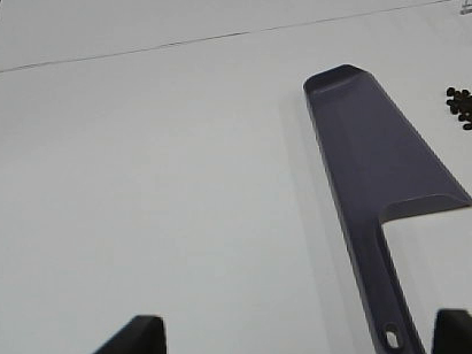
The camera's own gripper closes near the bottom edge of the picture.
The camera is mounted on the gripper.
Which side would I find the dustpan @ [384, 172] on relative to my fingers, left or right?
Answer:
Right!
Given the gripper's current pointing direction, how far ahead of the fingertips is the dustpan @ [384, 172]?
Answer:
Looks like 370 mm.
